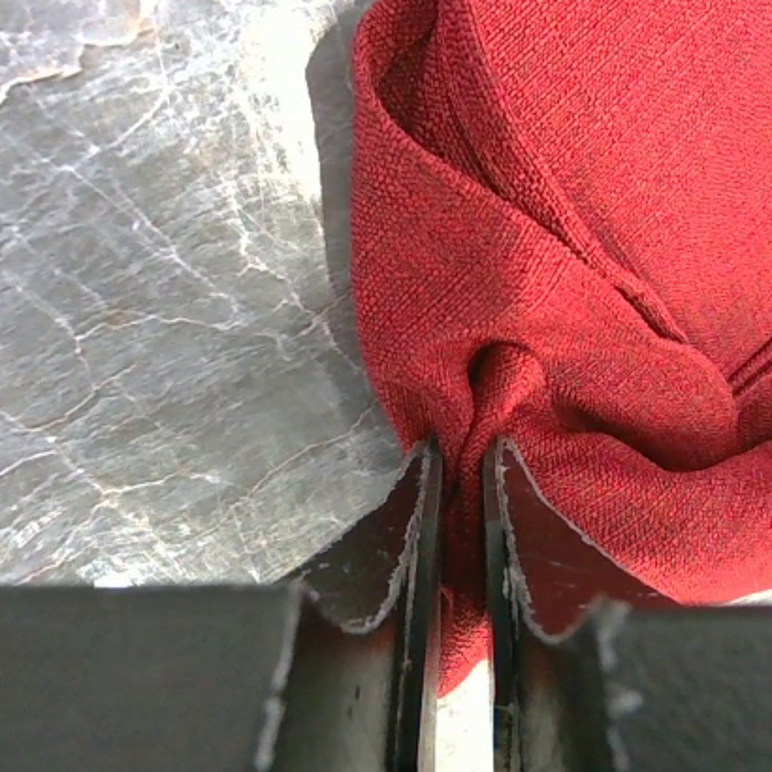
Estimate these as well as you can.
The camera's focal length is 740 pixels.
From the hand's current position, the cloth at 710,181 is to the right.
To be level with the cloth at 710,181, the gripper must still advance 2.1 in.
